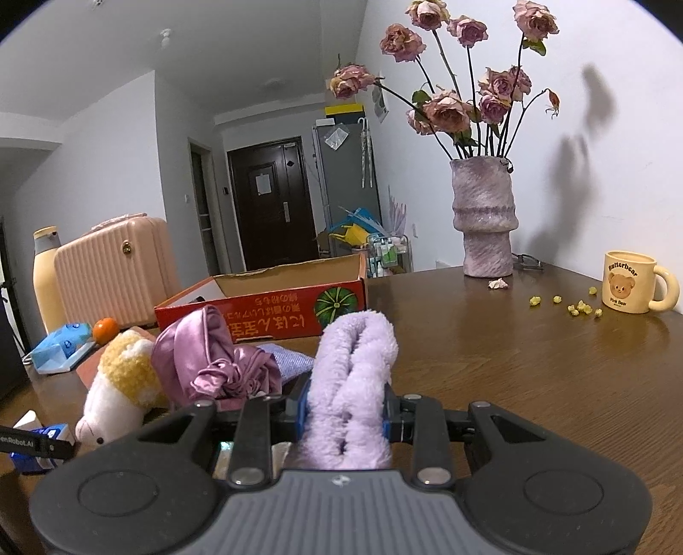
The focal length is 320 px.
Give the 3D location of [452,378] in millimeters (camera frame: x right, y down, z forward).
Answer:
(104, 67, 285)

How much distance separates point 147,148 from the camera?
228.1cm

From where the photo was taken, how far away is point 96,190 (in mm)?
2314

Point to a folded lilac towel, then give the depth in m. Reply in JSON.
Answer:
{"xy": [352, 375], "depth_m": 0.116}

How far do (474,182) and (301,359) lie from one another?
0.463 meters

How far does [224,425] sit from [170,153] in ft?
11.194

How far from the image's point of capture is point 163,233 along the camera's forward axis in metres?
0.630

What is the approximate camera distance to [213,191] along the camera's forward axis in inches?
152.01

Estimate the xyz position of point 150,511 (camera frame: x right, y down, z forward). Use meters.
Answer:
(-0.033, 0.035, 0.039)

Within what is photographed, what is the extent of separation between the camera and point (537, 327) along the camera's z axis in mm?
349

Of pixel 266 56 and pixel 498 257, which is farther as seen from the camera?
pixel 266 56

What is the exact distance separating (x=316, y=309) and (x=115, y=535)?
0.391m

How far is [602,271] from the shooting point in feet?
1.552

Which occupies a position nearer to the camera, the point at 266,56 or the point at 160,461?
the point at 160,461

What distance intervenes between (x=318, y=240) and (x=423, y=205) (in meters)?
3.184

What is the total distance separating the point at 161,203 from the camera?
8.078ft

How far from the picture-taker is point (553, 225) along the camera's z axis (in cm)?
60.9

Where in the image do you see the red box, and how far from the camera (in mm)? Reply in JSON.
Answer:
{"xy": [272, 311], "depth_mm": 425}

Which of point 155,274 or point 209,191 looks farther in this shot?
point 209,191
